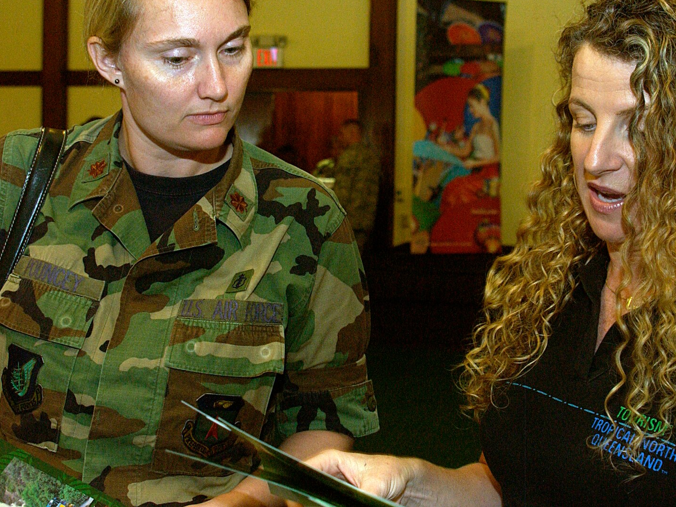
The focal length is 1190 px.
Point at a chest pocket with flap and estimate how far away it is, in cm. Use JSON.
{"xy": [35, 355], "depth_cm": 134.4}
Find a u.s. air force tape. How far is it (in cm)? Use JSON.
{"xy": [233, 311], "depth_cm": 134.5}
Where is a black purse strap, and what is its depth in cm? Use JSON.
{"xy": [14, 237], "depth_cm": 138.7}
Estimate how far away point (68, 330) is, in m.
1.34
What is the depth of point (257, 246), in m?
1.38
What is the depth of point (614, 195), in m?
1.21
